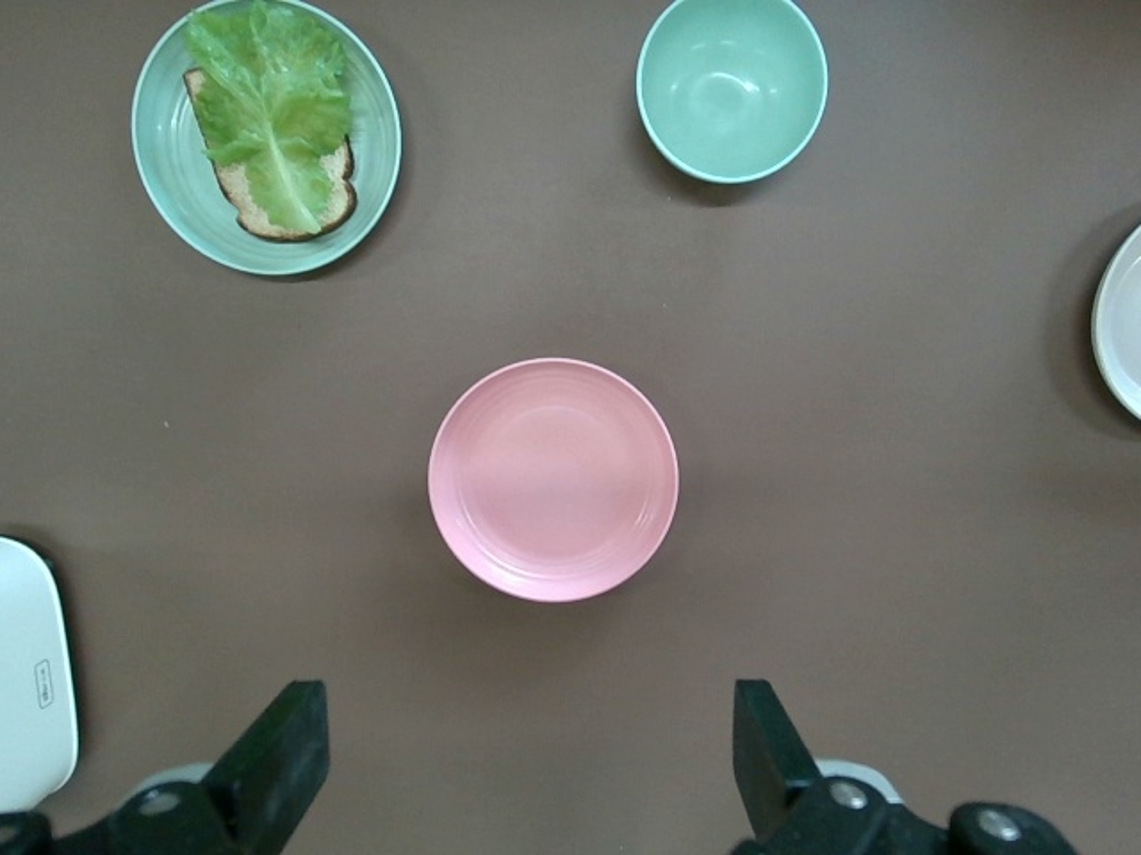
breadth of the pink plate (centimeters) ... 19.8
